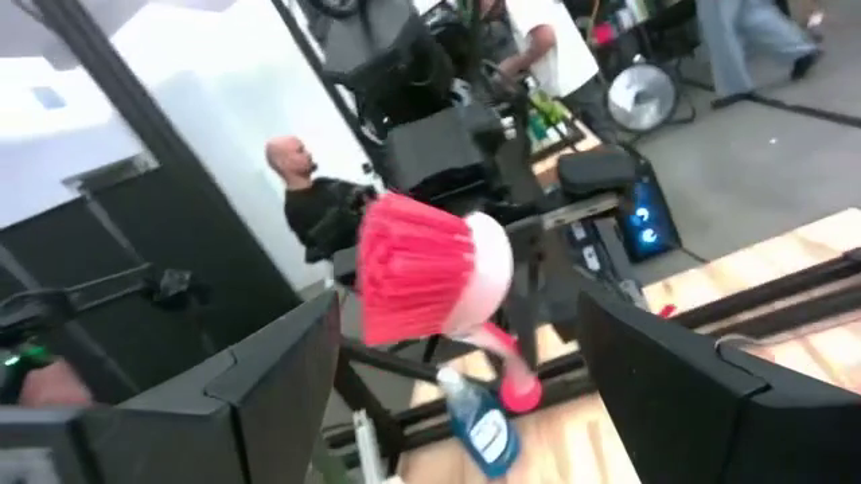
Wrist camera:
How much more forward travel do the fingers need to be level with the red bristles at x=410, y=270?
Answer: about 3.4 cm
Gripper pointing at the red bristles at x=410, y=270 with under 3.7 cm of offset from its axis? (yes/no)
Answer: yes
